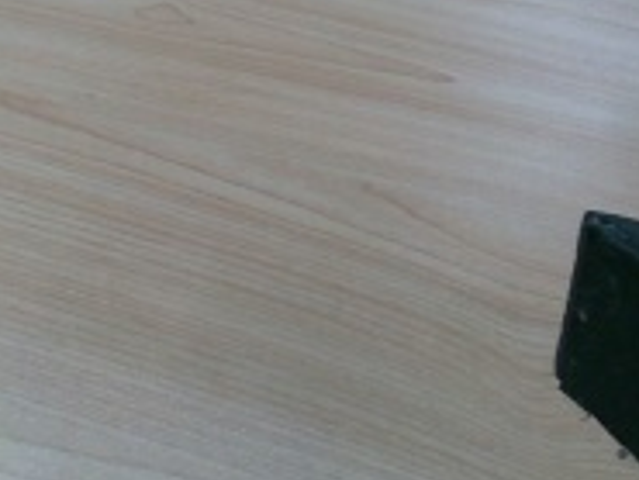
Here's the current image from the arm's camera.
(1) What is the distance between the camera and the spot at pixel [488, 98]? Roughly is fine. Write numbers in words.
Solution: two hundred sixty-five millimetres
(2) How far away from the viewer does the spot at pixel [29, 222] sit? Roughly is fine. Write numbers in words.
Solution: one hundred ninety-six millimetres
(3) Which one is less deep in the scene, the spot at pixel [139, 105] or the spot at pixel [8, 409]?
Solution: the spot at pixel [8, 409]
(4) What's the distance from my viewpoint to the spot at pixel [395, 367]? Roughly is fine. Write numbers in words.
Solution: one hundred ninety-eight millimetres
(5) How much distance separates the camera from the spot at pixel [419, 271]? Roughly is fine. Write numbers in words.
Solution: two hundred seventeen millimetres
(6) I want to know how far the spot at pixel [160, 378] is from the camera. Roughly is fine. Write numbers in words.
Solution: one hundred eighty millimetres
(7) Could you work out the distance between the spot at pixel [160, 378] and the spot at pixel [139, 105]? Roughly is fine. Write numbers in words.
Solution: ninety-two millimetres
